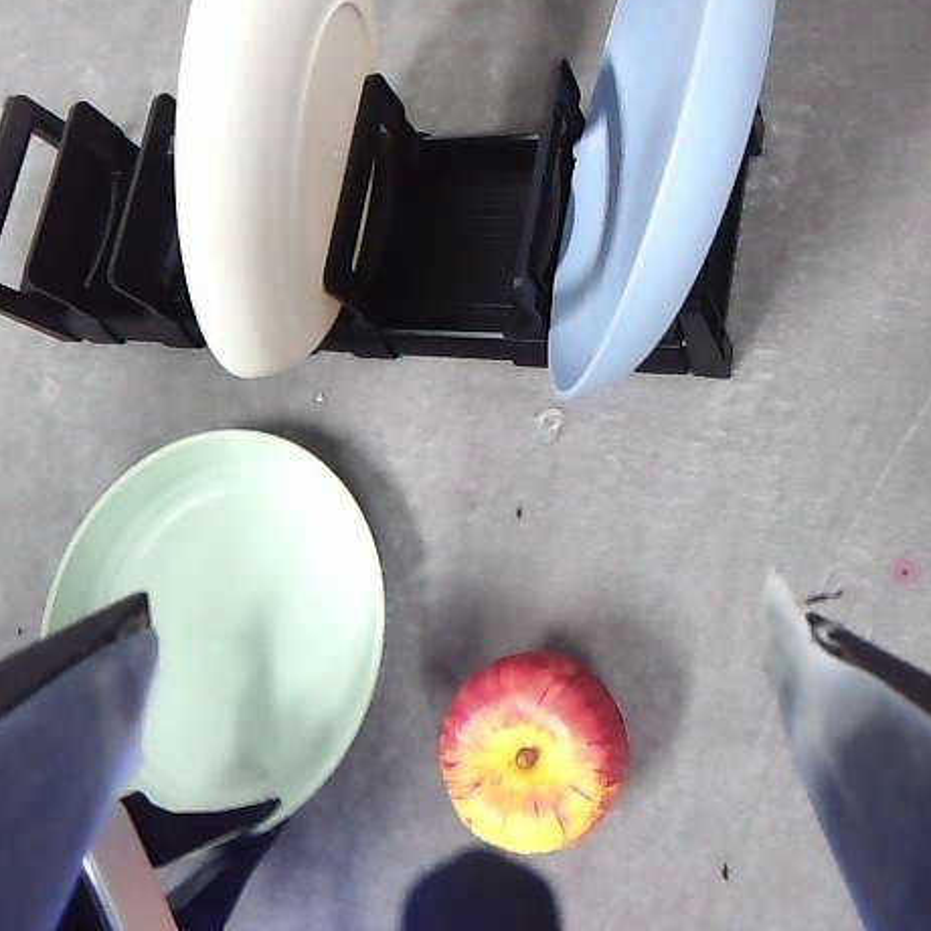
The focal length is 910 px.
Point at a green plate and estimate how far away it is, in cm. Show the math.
Location: (245, 541)
Endpoints: (141, 462), (321, 781)
Size in the image = √((321 - 141)² + (781 - 462)²) = 366 px
Physical size ≈ 19.2 cm
Depth = focal length · physical size / size in the image = 910 · 19.2 / 366 = 47.7 cm
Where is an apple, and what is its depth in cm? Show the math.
Location: (535, 749)
Endpoints: (448, 794), (618, 709)
Size in the image = √((618 - 448)² + (794 - 709)²) = 190 px
Physical size ≈ 7.0 cm
Depth = focal length · physical size / size in the image = 910 · 7.0 / 190 = 33.5 cm
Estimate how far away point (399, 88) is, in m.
0.51
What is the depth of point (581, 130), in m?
0.42
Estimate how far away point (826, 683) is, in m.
0.11
